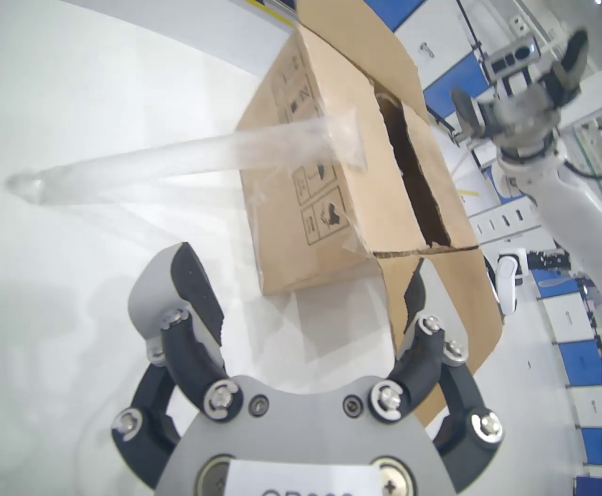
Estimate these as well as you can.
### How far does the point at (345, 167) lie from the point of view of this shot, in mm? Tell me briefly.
Around 168 millimeters.

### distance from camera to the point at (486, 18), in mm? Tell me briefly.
About 3266 millimeters from the camera.

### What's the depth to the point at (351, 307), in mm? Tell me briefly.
Roughly 358 millimeters from the viewpoint.

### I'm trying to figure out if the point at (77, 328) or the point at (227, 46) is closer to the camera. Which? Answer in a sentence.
The point at (77, 328) is closer.

